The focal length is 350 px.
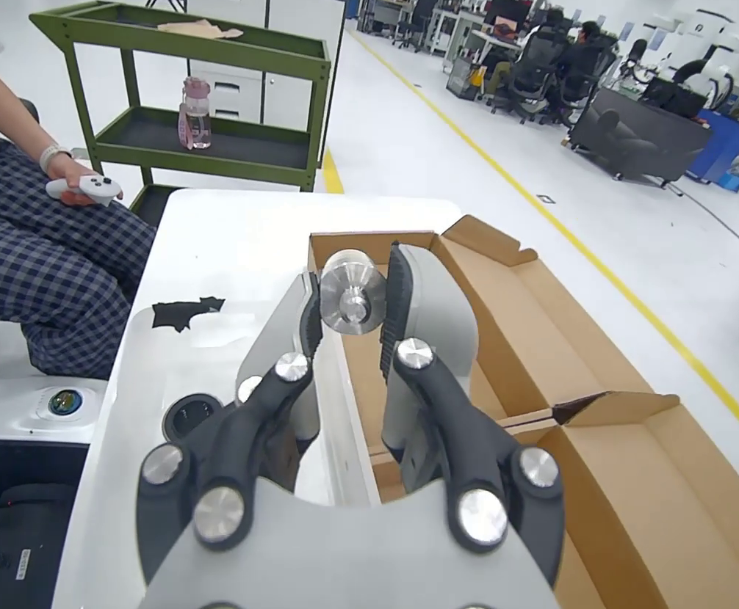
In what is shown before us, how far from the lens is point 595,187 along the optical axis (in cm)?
269.3

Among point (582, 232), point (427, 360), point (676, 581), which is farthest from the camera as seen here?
point (582, 232)

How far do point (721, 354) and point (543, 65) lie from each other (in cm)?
338.6

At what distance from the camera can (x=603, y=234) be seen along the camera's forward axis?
2.136 m

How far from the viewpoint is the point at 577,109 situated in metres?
3.794

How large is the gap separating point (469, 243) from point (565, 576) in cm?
44.8

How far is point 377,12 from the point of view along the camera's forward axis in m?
4.962

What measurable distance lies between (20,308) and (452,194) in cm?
202.9

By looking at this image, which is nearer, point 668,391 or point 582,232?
point 668,391

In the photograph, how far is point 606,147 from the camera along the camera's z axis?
2965mm

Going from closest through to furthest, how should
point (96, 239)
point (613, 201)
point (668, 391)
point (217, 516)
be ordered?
point (217, 516), point (96, 239), point (668, 391), point (613, 201)

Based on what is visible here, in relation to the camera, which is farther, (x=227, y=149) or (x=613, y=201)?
(x=613, y=201)

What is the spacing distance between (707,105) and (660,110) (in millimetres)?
882

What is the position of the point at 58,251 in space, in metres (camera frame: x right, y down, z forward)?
(-0.533, -0.089, 0.568)

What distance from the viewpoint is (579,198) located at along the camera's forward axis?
2.464 meters

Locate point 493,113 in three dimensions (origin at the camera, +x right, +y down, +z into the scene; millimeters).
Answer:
(1367, -2127, 3696)

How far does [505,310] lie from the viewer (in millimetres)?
494

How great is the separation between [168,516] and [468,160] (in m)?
2.821

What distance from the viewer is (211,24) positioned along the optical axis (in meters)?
0.932

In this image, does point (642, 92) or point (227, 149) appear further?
point (642, 92)

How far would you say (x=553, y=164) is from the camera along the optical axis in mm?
2869

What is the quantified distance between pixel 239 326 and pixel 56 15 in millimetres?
951

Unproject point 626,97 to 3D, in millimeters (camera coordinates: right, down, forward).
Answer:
(2212, -1769, 2744)
